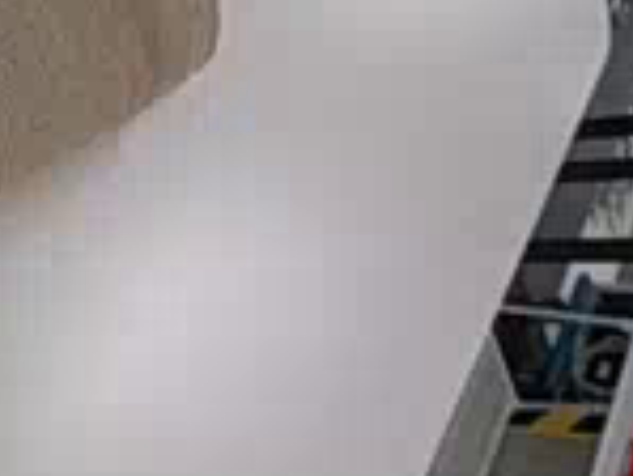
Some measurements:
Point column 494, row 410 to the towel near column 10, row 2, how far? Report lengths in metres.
2.346 metres.
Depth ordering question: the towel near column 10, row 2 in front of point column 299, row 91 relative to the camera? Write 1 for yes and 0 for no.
1
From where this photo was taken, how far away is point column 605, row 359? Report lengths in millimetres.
2729 millimetres.
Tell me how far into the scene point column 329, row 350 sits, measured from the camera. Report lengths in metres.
0.471 metres.
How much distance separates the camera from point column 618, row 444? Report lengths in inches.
80.4 inches.
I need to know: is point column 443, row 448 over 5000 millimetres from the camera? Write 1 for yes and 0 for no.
0
